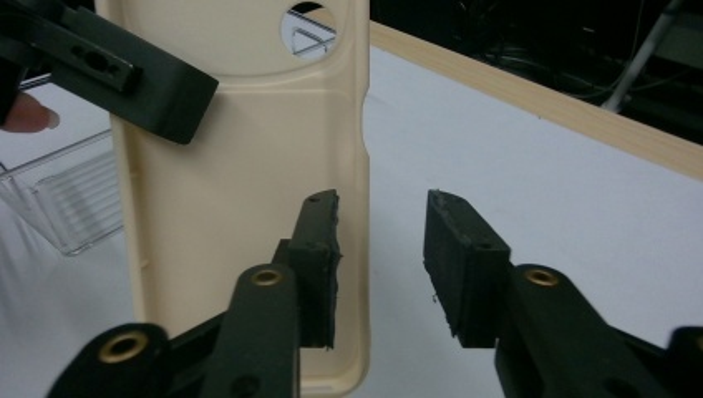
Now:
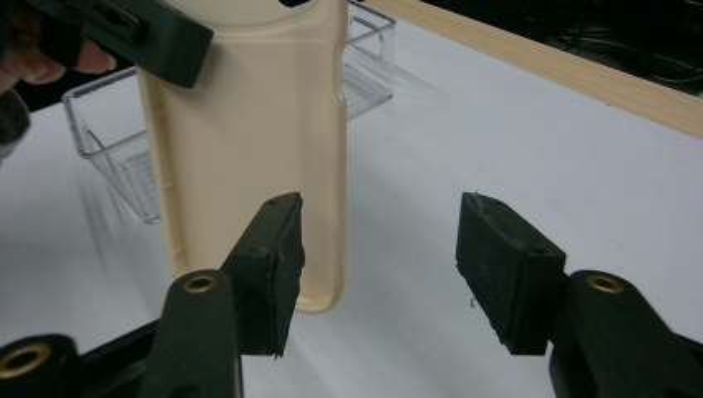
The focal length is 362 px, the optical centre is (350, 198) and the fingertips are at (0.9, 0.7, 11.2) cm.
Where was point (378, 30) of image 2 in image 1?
[323, 43]
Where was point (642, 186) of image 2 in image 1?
[575, 192]
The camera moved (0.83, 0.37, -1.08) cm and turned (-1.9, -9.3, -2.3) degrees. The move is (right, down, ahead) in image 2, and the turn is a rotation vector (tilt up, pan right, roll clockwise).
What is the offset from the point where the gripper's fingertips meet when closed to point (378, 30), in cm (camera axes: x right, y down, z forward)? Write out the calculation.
Match in image 1: (323, 43)
Lens distortion: small
Without the rotation = (323, 43) rotated by (1.9, 9.3, 2.3) degrees = (389, 28)
Parallax in x = 389 - 378 = 11 px
Pixels from centre = 389 - 350 = 39 px
Depth = (focal length × move right - pixels from centre × move ahead) / parallax = (362 × 0.83 - 39 × (-1.08)) / 11 = (300.46 - (-42.12)) / 11 = 342.58 / 11 = 31.1 cm
Right of the camera = (x - centre x) × depth / focal length = (378 - 350) × 31.1 / 362 = 2.4 cm
Down from the camera = (y - centre y) × depth / focal length = (30 - 198) × 31.1 / 362 = -14.4 cm
Offset = (right, down, depth) - fingertips = (2.4, -14.4, 31.1) - (0.9, 0.7, 11.2) = (1.5, -15.1, 19.9) cm
Between the fingers? no
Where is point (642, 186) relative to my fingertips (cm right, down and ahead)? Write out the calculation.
Match in image 1: (575, 192)
Lens distortion: small
Without the rotation = (575, 192) rotated by (1.9, 9.3, 2.3) degrees = (667, 190)
Parallax in x = 667 - 642 = 25 px
Pixels from centre = 667 - 350 = 317 px
Depth = (focal length × move right - pixels from centre × move ahead) / parallax = (362 × 0.83 - 317 × (-1.08)) / 25 = (300.46 - (-342.36)) / 25 = 642.82 / 25 = 25.7 cm
Right of the camera ≈ 21.0 cm
Down from the camera ≈ -0.8 cm
Offset = (right, down, depth) - fingertips = (21.0, -0.8, 25.7) - (0.9, 0.7, 11.2) = (20.1, -1.5, 14.5) cm
Between the fingers? no
